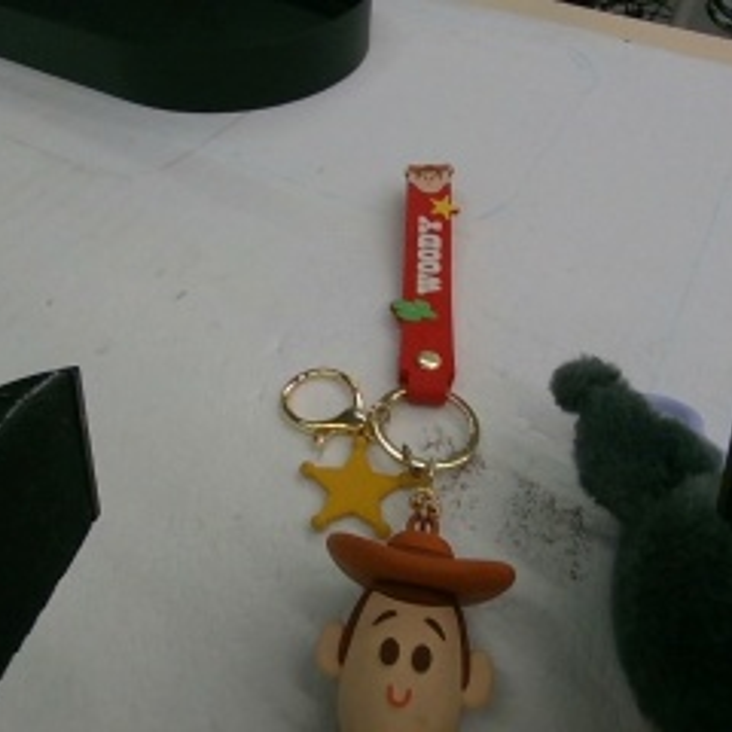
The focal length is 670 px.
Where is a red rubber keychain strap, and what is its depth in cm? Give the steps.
Pixel: (422, 312)
Endpoints: (404, 284), (453, 285)
Span in the image = √((453 - 404)² + (285 - 284)²) = 49 px
Physical span ≈ 1.6 cm
Distance = focal length · physical span / span in the image = 670 · 1.6 / 49 = 21.9 cm
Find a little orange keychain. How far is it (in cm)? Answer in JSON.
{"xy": [401, 660], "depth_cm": 12.3}
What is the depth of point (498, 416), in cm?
19.3
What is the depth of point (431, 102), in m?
0.313
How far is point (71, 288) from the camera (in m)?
0.229
